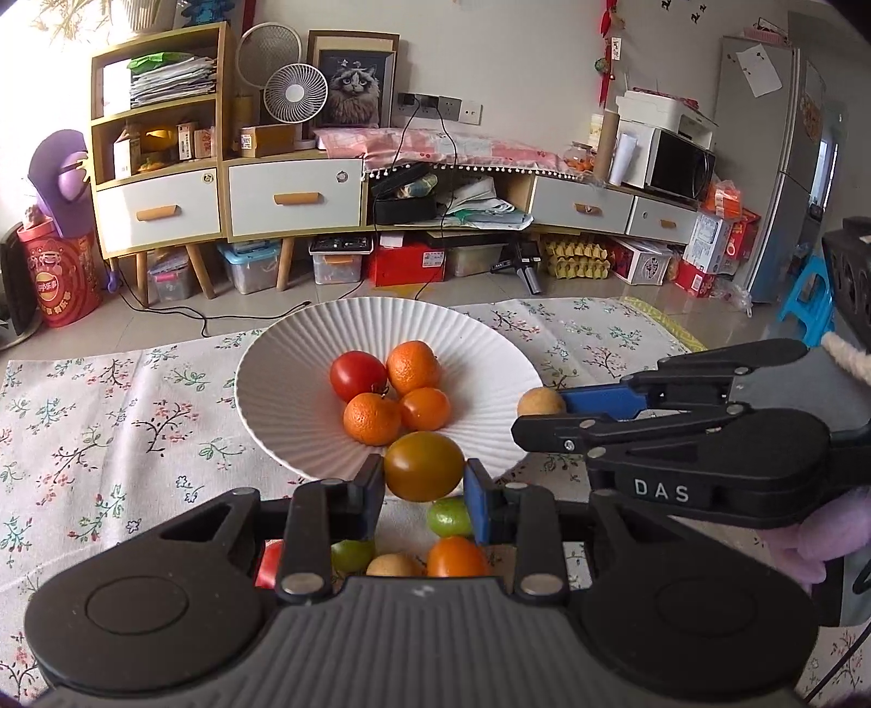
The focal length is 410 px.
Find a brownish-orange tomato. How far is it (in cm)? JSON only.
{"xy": [423, 466], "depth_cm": 14.0}
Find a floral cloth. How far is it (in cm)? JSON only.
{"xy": [81, 425], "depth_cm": 23.8}
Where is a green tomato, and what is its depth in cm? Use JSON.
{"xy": [447, 517], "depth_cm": 20.8}
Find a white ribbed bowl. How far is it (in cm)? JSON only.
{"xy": [294, 382], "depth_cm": 27.6}
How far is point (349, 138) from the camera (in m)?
0.957
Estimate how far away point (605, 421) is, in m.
0.153
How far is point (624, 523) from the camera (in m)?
0.080
